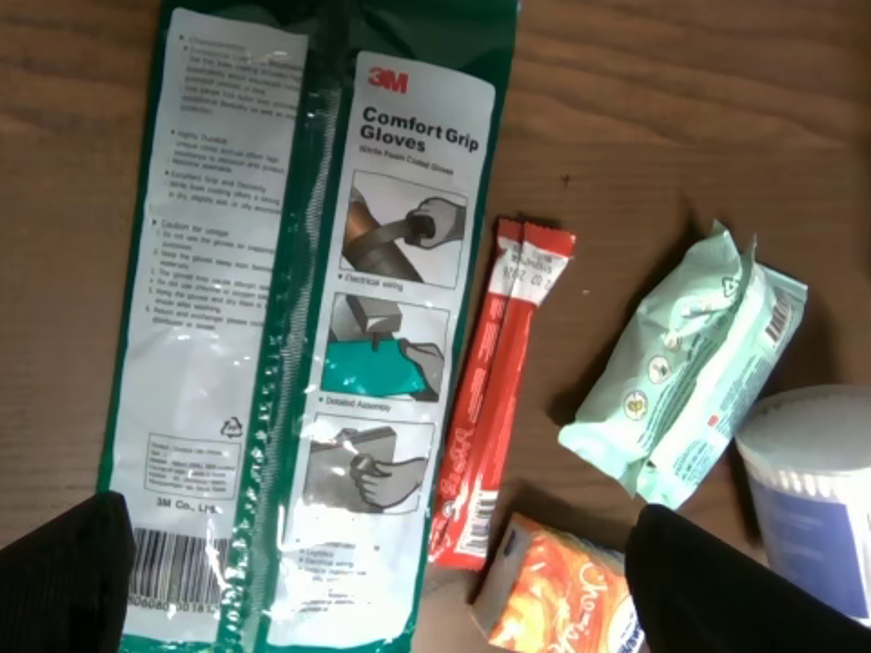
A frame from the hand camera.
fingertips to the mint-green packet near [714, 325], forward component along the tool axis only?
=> 162 mm
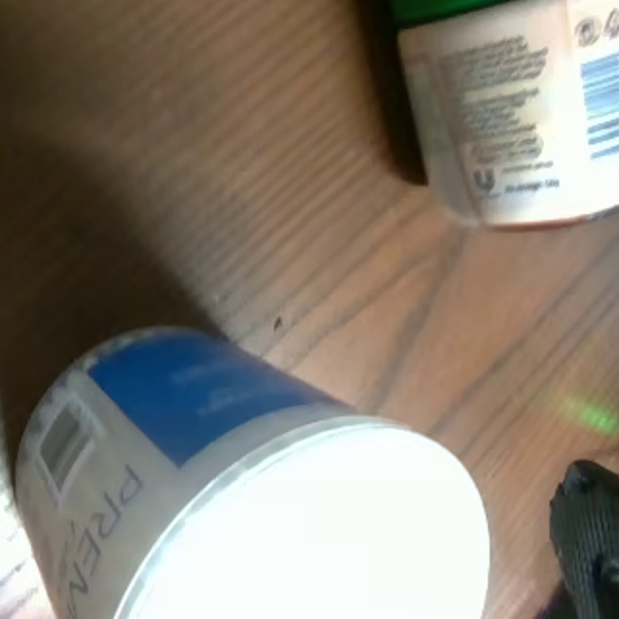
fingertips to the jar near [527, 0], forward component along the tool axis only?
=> 85 mm
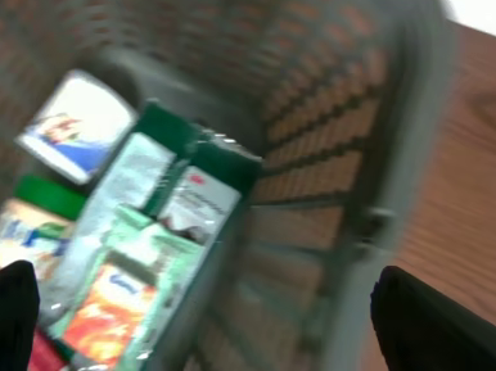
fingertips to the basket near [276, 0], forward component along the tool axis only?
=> 236 mm
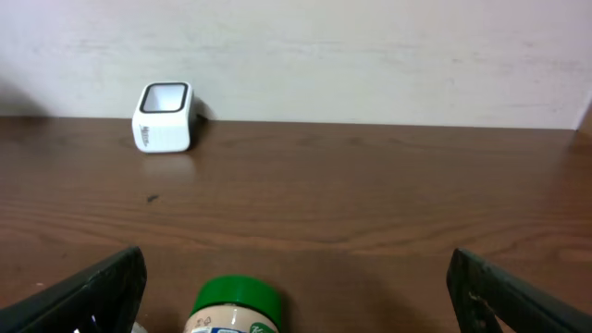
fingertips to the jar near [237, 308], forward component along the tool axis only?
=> 65 mm
